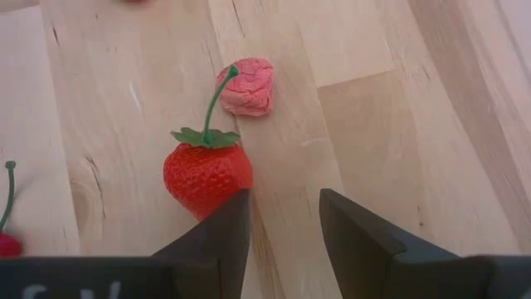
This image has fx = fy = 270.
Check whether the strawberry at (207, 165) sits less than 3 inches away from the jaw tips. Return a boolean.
True
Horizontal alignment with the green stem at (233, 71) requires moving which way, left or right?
Should be left.
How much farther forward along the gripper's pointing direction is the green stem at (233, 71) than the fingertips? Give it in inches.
Something like 1.4 inches.
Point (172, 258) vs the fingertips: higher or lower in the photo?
Point (172, 258) is lower in the photo.
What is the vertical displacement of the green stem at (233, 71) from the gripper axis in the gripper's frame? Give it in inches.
The green stem at (233, 71) is 1.8 inches up.
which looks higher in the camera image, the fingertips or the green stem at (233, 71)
In the camera image, the green stem at (233, 71) appears higher than the fingertips.
